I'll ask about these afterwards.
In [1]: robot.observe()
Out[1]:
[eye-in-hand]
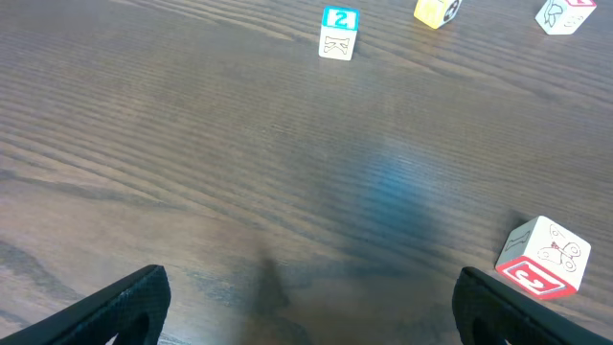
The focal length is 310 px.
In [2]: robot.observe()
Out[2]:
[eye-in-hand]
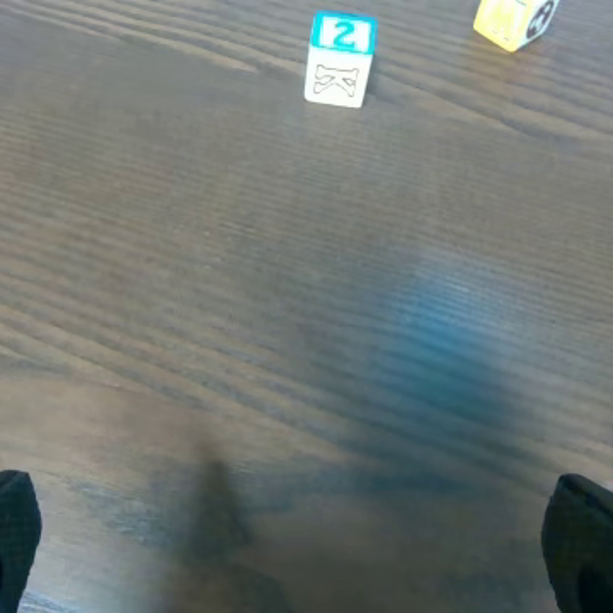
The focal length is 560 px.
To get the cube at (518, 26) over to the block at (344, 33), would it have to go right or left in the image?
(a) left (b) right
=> (a) left
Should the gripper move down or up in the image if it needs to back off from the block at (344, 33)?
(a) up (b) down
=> (b) down
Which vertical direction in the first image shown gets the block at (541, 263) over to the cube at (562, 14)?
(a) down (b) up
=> (b) up
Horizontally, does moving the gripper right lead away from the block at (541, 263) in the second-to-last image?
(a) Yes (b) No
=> (b) No
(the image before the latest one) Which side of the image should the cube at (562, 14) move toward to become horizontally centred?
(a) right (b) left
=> (b) left
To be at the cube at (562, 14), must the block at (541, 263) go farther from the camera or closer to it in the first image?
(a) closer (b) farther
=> (b) farther
